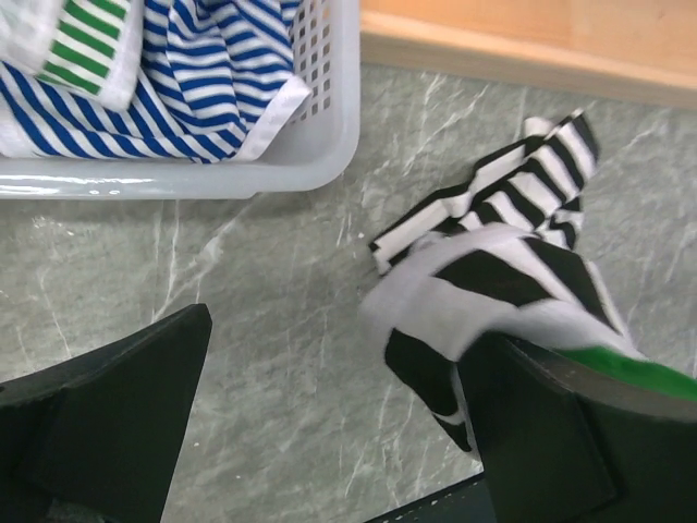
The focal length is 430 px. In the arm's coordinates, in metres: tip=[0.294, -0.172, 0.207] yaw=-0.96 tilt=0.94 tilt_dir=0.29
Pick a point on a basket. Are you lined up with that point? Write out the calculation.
Basket: at (310, 151)
Spot straight below the gripper: (241, 284)
Gap right in the picture ~ 0.025 m
Gap up in the picture ~ 0.083 m
Picture right, in the arm's axes = (cos(yaw), sin(yaw)) = (cos(-0.96), sin(-0.96)) = (0.574, -0.819)
Picture up, in the arm's axes = (-sin(yaw), cos(yaw)) = (0.819, 0.574)
Move = gap right * picture right + gap up * picture up = 0.025 * (0.574, -0.819) + 0.083 * (0.819, 0.574) = (0.082, 0.027) m
Goal = tip + move = (0.294, -0.172) + (0.082, 0.027) = (0.376, -0.145) m
Distance to move = sqrt(0.082**2 + 0.027**2) = 0.086 m
Lined up (within 0.02 m)? 0.086 >= 0.02, so no
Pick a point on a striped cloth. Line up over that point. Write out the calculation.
Striped cloth: at (219, 89)
Spot straight below the gripper: (241, 284)
Gap right in the picture ~ -0.030 m
Gap up in the picture ~ 0.102 m
Picture right, in the arm's axes = (cos(yaw), sin(yaw)) = (cos(-0.96), sin(-0.96)) = (0.574, -0.819)
Picture up, in the arm's axes = (-sin(yaw), cos(yaw)) = (0.819, 0.574)
Move = gap right * picture right + gap up * picture up = -0.030 * (0.574, -0.819) + 0.102 * (0.819, 0.574) = (0.066, 0.083) m
Goal = tip + move = (0.294, -0.172) + (0.066, 0.083) = (0.360, -0.089) m
Distance to move = sqrt(0.066**2 + 0.083**2) = 0.106 m
Lined up already (within 0.02 m)? 0.106 >= 0.02, so no
